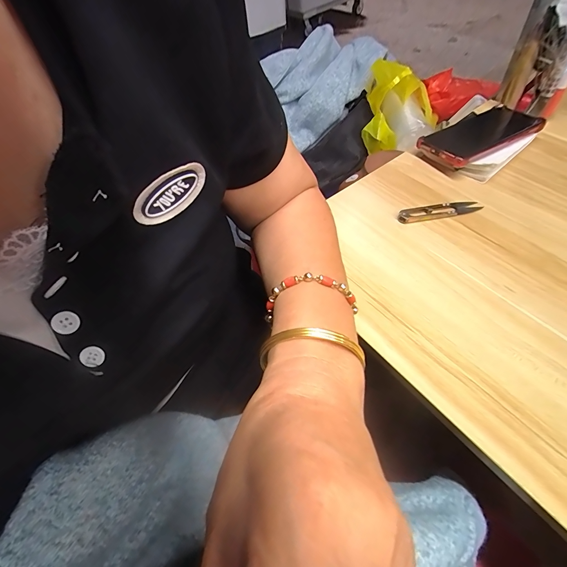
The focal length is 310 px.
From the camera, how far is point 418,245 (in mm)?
359

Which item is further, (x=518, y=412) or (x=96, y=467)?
(x=518, y=412)

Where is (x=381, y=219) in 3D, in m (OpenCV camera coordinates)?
(0.122, -0.080, 0.387)

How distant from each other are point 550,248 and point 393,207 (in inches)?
6.71

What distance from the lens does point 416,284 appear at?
1.076 feet

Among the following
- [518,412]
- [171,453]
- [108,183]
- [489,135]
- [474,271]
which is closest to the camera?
[108,183]

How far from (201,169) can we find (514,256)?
0.343m

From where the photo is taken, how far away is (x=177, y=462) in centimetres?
22.7

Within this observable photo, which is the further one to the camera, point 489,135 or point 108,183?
point 489,135

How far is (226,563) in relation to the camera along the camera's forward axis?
9.8cm

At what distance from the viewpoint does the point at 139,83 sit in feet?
0.408

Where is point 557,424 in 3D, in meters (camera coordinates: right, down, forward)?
(0.216, 0.111, 0.245)

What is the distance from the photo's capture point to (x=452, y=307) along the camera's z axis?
0.310m

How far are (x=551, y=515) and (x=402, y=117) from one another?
599 millimetres

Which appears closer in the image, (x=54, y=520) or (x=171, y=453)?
(x=54, y=520)

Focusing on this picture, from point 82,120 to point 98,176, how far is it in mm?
21

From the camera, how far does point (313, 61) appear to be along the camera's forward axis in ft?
2.018

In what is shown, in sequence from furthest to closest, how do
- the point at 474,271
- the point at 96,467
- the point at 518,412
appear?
the point at 474,271, the point at 518,412, the point at 96,467

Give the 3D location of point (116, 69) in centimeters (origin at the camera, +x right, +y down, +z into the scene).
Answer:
(-6.4, -8.1, 11.8)

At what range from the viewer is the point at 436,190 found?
1.343ft

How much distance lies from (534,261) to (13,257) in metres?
0.430

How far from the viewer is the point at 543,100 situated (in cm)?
47.0

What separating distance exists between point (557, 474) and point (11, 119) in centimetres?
37.8
